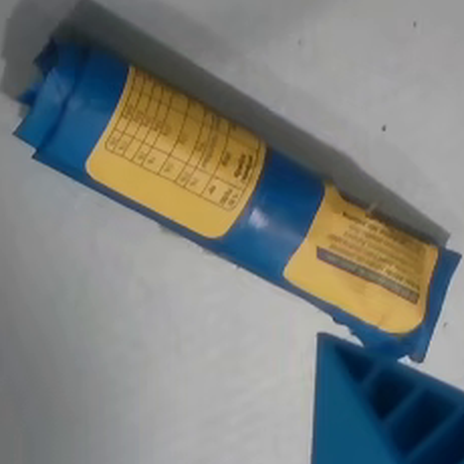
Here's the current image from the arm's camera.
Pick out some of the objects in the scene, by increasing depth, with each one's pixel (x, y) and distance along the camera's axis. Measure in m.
- blue cylindrical battery pack: [93, 116], 0.355 m
- yellow object: [162, 150], 0.359 m
- yellow object: [352, 259], 0.375 m

